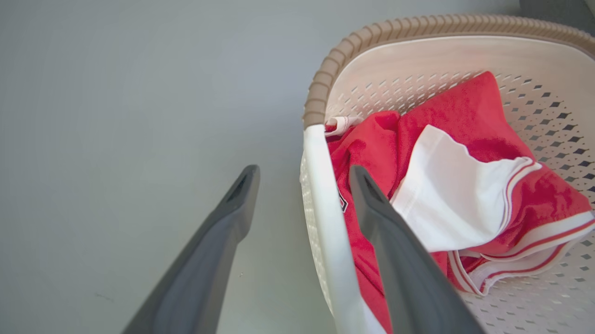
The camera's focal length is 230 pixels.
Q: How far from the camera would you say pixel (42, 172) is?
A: 33.9 cm
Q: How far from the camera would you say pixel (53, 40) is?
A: 41.0 cm
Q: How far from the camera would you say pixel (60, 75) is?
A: 38.7 cm
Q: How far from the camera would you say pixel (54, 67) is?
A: 39.3 cm
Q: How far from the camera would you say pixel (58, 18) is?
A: 42.4 cm
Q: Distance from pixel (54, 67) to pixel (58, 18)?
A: 12.4 cm
